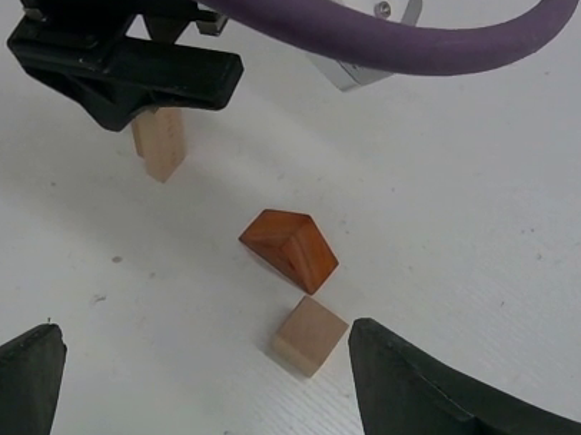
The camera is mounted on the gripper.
Prompt: The point at column 165, row 397 or the point at column 72, row 176: which one is farther away from the camera?
Response: the point at column 72, row 176

Prompt: how far is it the cube at column 308, row 335 to the roof block at column 289, row 246
Response: ~5.4 cm

Prompt: Could you estimate how far the cube at column 308, row 335 is from the camera?
Response: ~30.8 cm

Prompt: Based on this photo, what's the distance between the point at column 72, row 176 and the point at column 242, row 316?
Response: ~14.7 cm

Prompt: What depth would a depth sensor at the camera report for the roof block at column 289, row 246?
Response: ~33.3 cm

Prompt: What is the depth value of the point at column 229, row 73?
Response: ~21.8 cm

